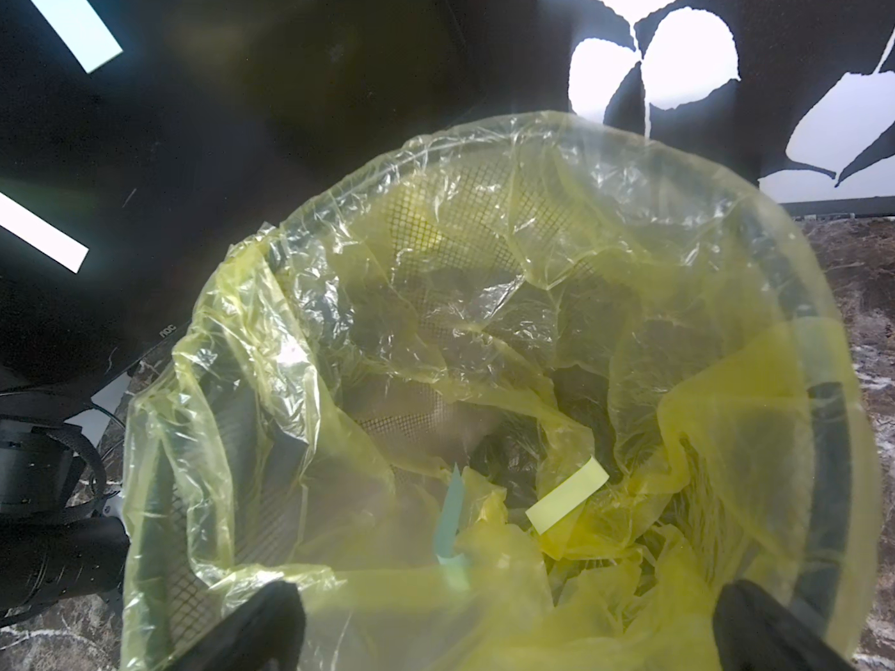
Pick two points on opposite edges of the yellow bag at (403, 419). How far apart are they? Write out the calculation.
Actual size ~ 24.4 cm
Edges: (129, 418), (866, 421)
Size in pixels = sqrt((866 - 129)**2 + (421 - 418)**2) = 737 px
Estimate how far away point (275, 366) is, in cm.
19.6
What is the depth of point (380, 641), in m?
0.14
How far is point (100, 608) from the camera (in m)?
0.48
